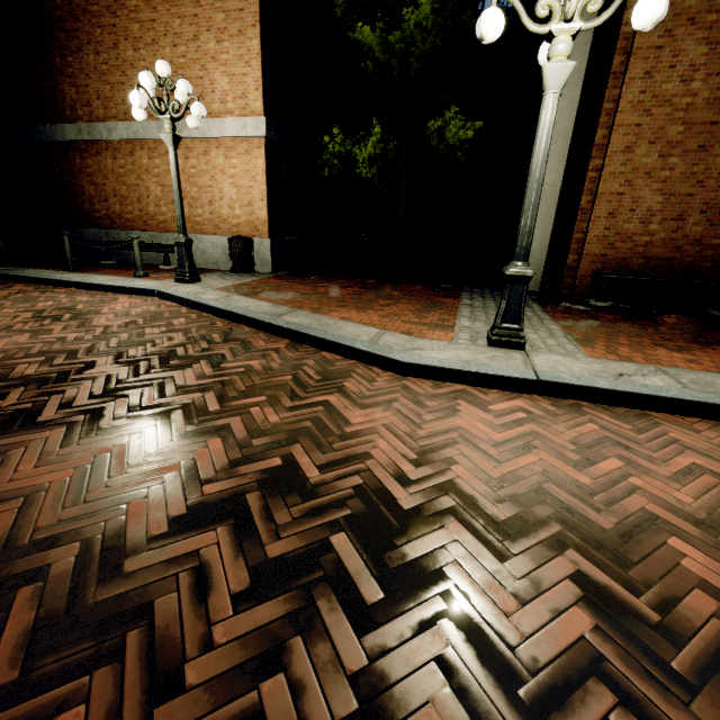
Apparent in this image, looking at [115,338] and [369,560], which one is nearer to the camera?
[369,560]

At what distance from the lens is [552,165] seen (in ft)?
25.5

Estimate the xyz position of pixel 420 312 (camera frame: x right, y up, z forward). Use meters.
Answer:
(0.95, 0.76, 5.71)

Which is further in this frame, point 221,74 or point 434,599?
point 221,74

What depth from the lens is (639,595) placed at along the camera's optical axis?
56.2 inches

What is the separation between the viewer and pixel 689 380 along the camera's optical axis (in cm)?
328

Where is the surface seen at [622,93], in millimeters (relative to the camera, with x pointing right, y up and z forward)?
(4783, 4844, 6555)

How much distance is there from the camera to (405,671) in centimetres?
114

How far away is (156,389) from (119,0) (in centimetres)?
1094

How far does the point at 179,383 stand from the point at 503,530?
2.70 metres

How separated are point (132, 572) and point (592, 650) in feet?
5.62

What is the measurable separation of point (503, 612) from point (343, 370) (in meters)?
2.45

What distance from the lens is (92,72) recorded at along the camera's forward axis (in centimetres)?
915

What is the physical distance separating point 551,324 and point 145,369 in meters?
5.13

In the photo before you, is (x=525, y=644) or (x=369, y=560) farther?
(x=369, y=560)

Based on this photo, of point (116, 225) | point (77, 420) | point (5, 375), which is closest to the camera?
point (77, 420)

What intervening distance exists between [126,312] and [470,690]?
5992 millimetres

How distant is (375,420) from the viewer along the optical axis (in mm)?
2645

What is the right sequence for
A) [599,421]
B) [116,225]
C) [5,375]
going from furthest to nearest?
[116,225], [5,375], [599,421]

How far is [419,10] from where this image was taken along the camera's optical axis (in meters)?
7.40

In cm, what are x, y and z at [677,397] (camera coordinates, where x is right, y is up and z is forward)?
(256, -30, 289)

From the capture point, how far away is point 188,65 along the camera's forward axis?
27.7 feet

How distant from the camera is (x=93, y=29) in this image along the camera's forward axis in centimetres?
879
